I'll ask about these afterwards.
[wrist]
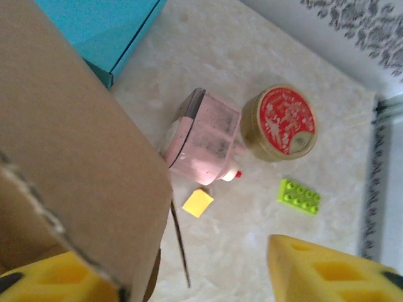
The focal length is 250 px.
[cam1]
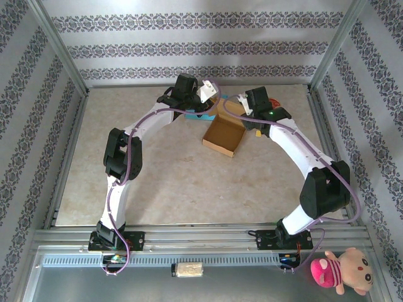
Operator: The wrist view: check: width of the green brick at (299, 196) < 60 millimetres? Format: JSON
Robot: {"result": true}
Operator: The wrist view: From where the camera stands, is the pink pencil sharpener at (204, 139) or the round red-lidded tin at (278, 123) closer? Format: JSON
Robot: {"result": "pink pencil sharpener"}
